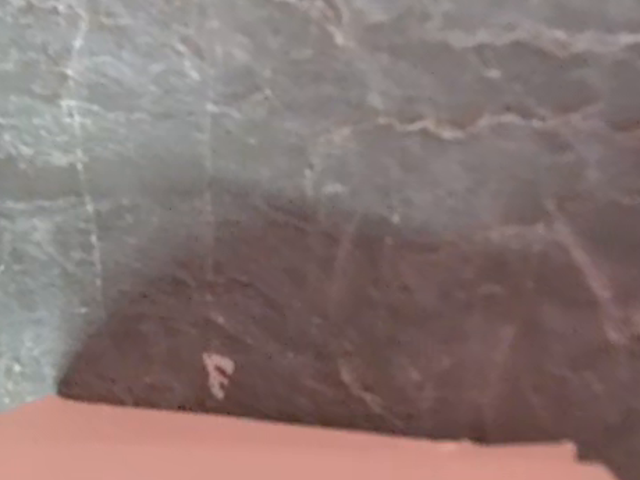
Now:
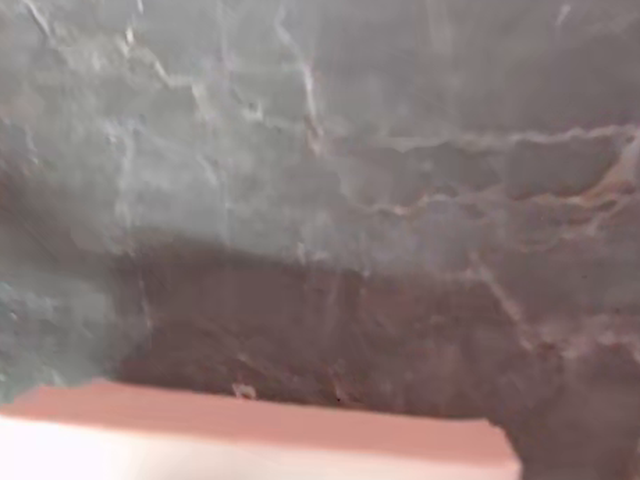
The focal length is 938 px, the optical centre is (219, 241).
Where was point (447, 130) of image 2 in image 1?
[527, 22]
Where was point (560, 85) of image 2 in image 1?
out of view
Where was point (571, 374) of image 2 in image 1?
out of view
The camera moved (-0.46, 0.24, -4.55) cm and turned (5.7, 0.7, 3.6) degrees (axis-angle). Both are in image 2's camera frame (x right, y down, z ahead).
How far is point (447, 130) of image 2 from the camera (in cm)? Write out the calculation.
Same point in image 1: (527, 22)
Lens distortion: small, but non-square pixels can throw off triangulation
Depth: about 16.0 cm
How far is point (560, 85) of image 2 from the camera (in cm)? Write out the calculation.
Same point in image 1: out of view, so can't triangulate
Depth: about 15.5 cm
